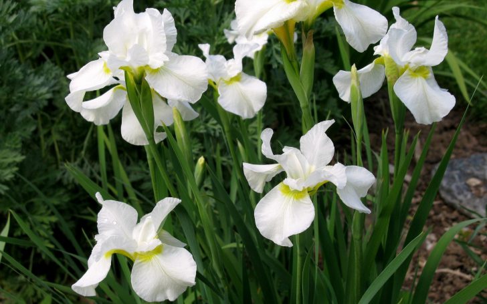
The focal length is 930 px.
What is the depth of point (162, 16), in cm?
66.7
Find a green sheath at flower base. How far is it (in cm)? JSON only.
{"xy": [356, 111], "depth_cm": 66.9}
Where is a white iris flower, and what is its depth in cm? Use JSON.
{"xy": [302, 183], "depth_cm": 62.2}
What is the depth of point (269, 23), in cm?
63.8
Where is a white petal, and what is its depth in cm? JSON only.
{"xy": [283, 214], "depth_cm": 61.6}
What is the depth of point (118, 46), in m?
0.661
